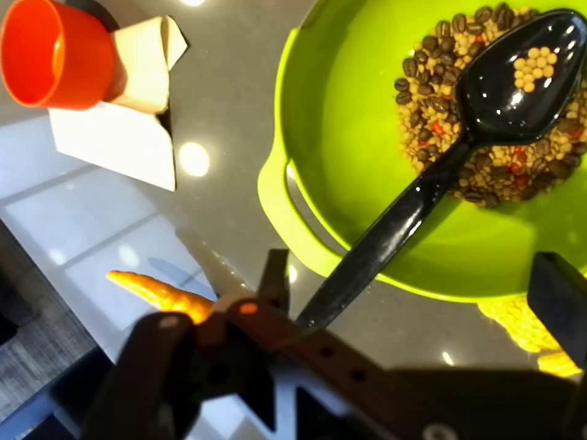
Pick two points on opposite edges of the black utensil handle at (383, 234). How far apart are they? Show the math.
Physical span ≈ 2.1 cm
Endpoints: (372, 224), (400, 249)
Apparent span = √((400 - 372)² + (249 - 224)²) = 38 px
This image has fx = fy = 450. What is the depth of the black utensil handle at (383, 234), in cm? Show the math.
Distance = focal length · physical span / apparent span = 450 · 2.1 / 38 = 24.9 cm
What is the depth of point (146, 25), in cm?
36.6
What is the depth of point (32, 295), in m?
2.409
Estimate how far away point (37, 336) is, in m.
2.588
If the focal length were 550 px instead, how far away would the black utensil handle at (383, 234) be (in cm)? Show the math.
Distance = focal length · physical span / apparent span = 550 · 2.1 / 38 = 30.4 cm
